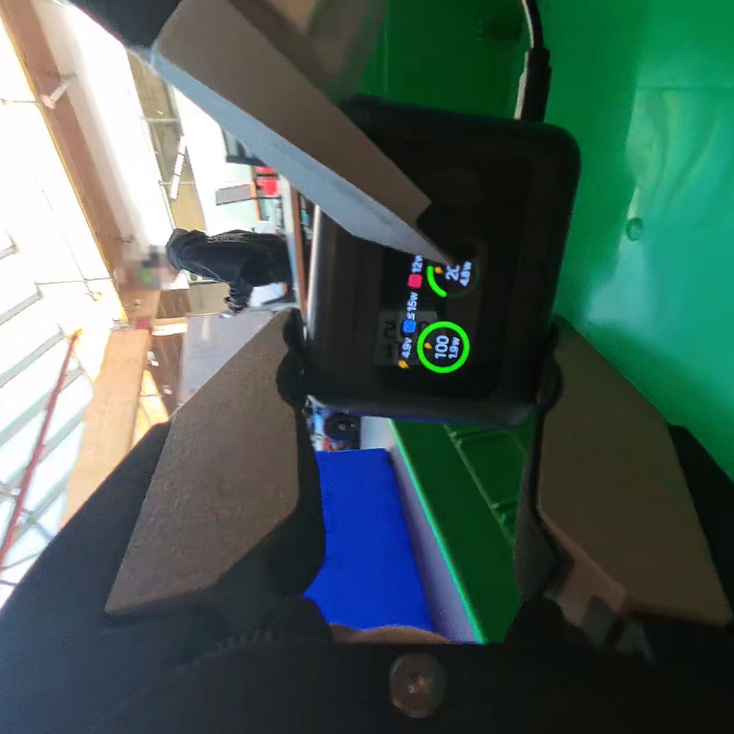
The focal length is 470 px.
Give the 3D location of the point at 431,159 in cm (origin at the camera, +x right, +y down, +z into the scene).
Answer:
(1.5, -4.5, 9.9)

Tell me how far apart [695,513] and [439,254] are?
6.8 cm

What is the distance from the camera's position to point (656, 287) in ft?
0.58

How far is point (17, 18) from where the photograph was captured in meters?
5.30

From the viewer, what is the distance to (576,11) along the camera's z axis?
0.669 ft

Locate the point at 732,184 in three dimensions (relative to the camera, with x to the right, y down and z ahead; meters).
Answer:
(0.122, -0.061, 0.139)

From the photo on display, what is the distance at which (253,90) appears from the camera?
8.0 cm

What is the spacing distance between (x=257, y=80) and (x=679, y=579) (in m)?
0.10

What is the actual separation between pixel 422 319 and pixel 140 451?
0.205 ft

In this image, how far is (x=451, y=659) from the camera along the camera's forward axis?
5.2cm

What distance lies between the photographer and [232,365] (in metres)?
0.11

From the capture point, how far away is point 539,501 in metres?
0.07

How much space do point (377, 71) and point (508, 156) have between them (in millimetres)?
208

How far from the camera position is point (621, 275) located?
195 mm

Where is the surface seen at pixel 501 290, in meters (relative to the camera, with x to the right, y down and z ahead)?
(0.032, -0.018, 0.105)

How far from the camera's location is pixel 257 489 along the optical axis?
0.08 metres
